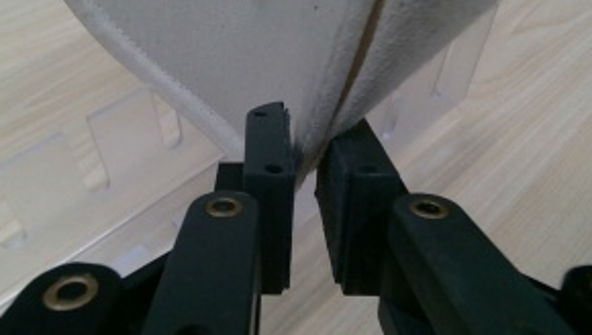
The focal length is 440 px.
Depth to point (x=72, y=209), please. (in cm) ~19.7 cm
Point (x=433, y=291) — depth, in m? ~0.062 m
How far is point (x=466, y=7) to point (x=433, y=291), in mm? ~58 mm
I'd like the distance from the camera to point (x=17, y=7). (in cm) ~34.6 cm
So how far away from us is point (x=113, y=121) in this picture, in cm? ~18.6 cm
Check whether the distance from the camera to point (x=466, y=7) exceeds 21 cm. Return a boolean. False
